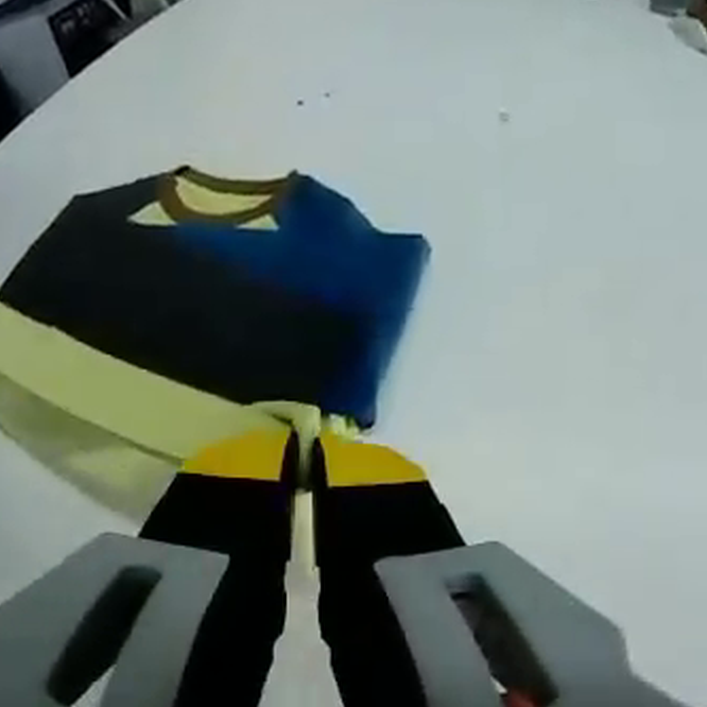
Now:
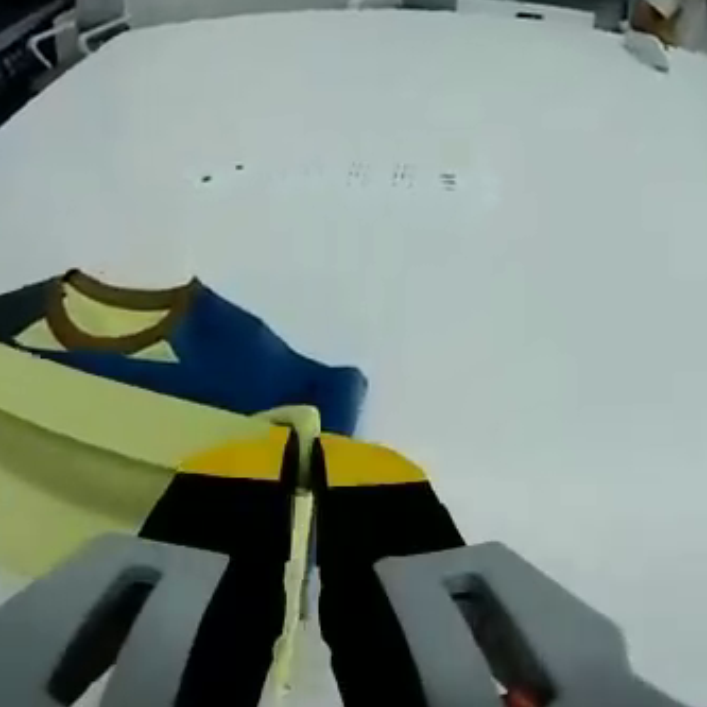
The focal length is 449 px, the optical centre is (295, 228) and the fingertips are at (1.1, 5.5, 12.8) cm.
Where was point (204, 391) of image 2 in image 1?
[286, 273]
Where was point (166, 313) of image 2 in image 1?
[268, 197]
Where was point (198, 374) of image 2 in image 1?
[294, 242]
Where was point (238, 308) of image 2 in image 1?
[332, 192]
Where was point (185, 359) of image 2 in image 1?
[285, 228]
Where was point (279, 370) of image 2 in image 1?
[362, 238]
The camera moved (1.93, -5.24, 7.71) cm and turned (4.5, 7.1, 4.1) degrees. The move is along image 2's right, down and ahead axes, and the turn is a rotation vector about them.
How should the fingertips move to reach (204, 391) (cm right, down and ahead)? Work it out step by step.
Same point in image 1: (286, 273)
Lens distortion: too large to triangulate
Estimated depth ≈ 25.1 cm
Right of the camera ≈ -5.4 cm
Down from the camera ≈ 9.7 cm
Offset = (right, down, depth) − fingertips = (-5.4, 9.7, 25.1) − (1.1, 5.5, 12.8) = (-6.5, 4.2, 12.3) cm
Is that point where the fingertips would close? no
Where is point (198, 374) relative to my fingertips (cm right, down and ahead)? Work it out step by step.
Same point in image 1: (294, 242)
Lens distortion: too large to triangulate
Estimated depth ≈ 26.1 cm
Right of the camera ≈ -5.9 cm
Down from the camera ≈ 9.0 cm
Offset = (right, down, depth) − fingertips = (-5.9, 9.0, 26.1) − (1.1, 5.5, 12.8) = (-7.0, 3.5, 13.3) cm
Is that point where the fingertips would close? no
